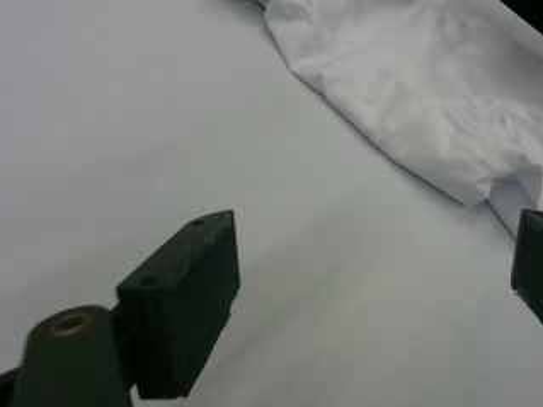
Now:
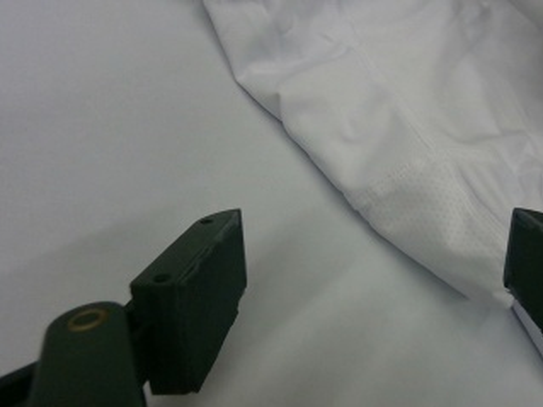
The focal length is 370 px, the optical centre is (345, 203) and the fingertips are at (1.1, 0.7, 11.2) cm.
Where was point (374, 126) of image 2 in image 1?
[385, 90]
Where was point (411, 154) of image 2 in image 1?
[411, 104]
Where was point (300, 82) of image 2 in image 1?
[334, 67]
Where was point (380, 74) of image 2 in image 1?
[387, 61]
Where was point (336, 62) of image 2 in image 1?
[356, 55]
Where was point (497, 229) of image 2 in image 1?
[472, 142]
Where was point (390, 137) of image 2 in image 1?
[396, 96]
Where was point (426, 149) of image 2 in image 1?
[421, 100]
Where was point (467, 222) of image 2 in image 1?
[452, 141]
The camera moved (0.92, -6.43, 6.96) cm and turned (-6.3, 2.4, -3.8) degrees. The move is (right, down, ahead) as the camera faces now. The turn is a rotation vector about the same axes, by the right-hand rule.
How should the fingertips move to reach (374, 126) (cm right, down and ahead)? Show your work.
Same point in image 1: (385, 90)
Lens distortion: small
With the camera's turn undone = (385, 90) rotated by (6.3, -2.4, 3.8) degrees = (380, 47)
Shift in y = 47 − 126 = -79 px
Pixels from centre = 47 − 203 = -156 px
Depth = (focal length × move down − pixels from centre × move ahead) ÷ shift = (370 × (-6.43) − (-156) × 6.96) ÷ (-79) = (-2379.1 − (-1085.76)) ÷ (-79) = -1293.34 ÷ (-79) = 16.4 cm
Right of the camera = (x − centre x) × depth ÷ focal length = (374 − 345) × 16.4 ÷ 370 = 1.3 cm
Down from the camera = (y − centre y) × depth ÷ focal length = (126 − 203) × 16.4 ÷ 370 = -3.4 cm
From the fingertips = (right, down, depth) − fingertips = (1.3, -3.4, 16.4) − (1.1, 0.7, 11.2) = (0.2, -4.1, 5.2) cm
Between the fingers? no
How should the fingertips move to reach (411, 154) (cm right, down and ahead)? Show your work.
Same point in image 1: (411, 104)
Lens distortion: small
With the camera's turn undone = (411, 104) rotated by (6.3, -2.4, 3.8) degrees = (405, 64)
Shift in y = 64 − 154 = -90 px
Pixels from centre = 64 − 203 = -139 px
Depth = (focal length × move down − pixels from centre × move ahead) ÷ shift = (370 × (-6.43) − (-139) × 6.96) ÷ (-90) = (-2379.1 − (-967.44)) ÷ (-90) = -1411.66 ÷ (-90) = 15.7 cm
Right of the camera = (x − centre x) × depth ÷ focal length = (411 − 345) × 15.7 ÷ 370 = 2.8 cm
Down from the camera = (y − centre y) × depth ÷ focal length = (154 − 203) × 15.7 ÷ 370 = -2.1 cm
From the fingertips = (right, down, depth) − fingertips = (2.8, -2.1, 15.7) − (1.1, 0.7, 11.2) = (1.7, -2.8, 4.5) cm
Between the fingers? no
